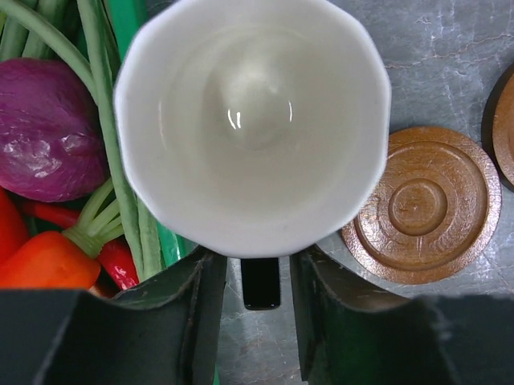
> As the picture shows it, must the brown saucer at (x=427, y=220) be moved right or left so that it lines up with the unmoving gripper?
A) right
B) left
B
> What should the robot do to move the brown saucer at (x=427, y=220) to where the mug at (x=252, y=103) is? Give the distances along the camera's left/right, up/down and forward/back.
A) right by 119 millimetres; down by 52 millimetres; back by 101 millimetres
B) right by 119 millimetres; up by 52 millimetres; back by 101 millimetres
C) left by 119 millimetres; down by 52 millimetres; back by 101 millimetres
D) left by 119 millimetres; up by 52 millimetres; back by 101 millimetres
D
